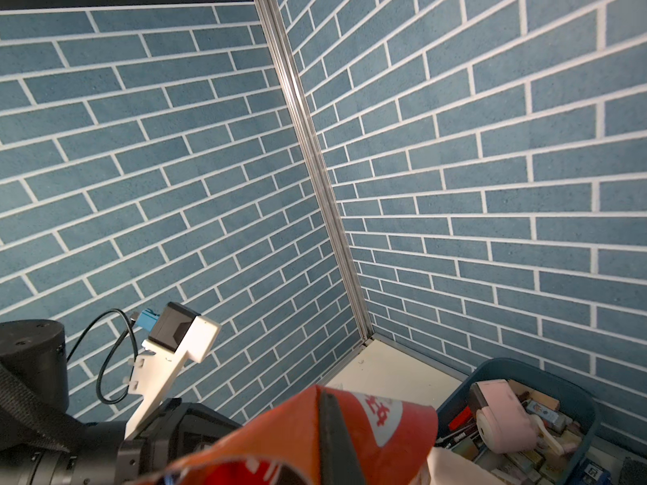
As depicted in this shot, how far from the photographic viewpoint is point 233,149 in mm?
577

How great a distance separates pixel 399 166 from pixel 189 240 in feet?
1.43

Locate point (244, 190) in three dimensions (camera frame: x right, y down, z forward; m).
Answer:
(-0.176, -0.105, 0.596)

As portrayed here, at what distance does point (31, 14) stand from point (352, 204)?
24.36 inches

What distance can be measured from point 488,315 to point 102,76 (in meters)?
0.78

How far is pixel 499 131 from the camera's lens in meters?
0.39

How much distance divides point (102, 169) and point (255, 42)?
394 millimetres

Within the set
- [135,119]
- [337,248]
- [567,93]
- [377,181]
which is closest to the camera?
[567,93]

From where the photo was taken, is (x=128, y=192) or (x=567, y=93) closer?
(x=567, y=93)

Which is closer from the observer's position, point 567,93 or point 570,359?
point 567,93

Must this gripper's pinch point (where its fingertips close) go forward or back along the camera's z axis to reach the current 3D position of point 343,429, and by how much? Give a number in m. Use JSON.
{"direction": "back", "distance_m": 0.020}

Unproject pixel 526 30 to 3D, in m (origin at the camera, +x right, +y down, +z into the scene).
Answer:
(0.233, -0.228, 0.333)

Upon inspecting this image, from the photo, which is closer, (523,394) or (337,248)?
(523,394)

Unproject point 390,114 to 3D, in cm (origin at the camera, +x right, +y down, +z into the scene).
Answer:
(12.0, -21.4, 50.5)

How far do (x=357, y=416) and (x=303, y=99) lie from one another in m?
0.67

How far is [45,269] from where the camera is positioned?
0.41 metres

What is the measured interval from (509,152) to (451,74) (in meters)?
0.13

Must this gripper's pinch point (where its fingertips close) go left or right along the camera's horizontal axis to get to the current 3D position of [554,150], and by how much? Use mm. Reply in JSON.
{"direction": "right", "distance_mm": 291}

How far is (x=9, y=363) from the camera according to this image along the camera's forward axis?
0.14 m

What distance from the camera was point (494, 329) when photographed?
523mm

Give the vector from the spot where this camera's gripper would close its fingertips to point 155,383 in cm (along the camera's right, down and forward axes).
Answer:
(-12.4, 4.6, 10.3)

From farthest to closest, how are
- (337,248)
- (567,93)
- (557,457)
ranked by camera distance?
1. (337,248)
2. (557,457)
3. (567,93)

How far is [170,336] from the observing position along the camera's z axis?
0.21m

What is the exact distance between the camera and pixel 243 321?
617 millimetres

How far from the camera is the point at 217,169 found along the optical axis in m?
0.56

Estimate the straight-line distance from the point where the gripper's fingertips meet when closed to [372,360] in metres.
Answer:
0.69

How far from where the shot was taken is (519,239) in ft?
1.41
